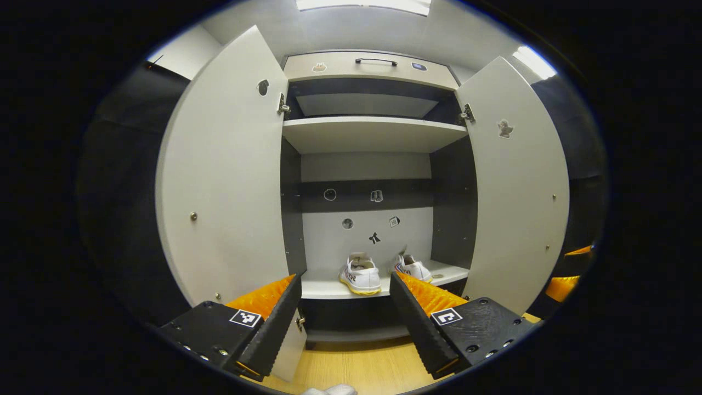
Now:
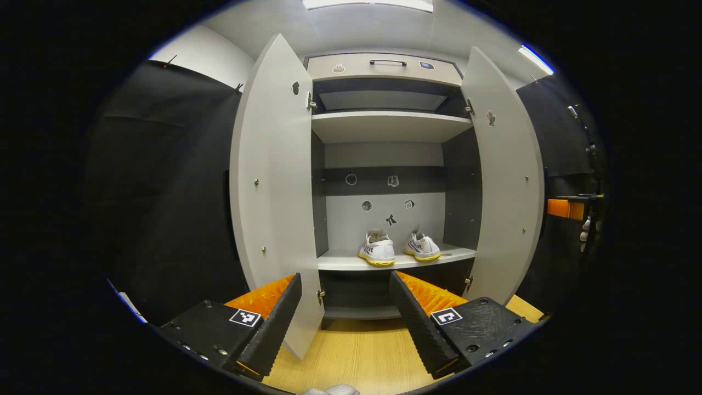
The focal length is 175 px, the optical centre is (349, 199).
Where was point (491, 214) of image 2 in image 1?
[487, 230]
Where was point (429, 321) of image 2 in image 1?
on the gripper
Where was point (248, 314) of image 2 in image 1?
on the gripper
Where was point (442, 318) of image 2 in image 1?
on the gripper
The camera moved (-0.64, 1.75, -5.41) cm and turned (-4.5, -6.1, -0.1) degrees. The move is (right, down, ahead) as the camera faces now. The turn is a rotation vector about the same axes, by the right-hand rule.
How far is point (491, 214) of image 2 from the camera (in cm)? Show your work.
Same point in image 1: (487, 230)
Lens distortion: too large to triangulate
Depth ≈ 32.6 cm
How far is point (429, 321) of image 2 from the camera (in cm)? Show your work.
Same point in image 1: it moves with the camera, so can't triangulate
Depth ≈ 6.2 cm
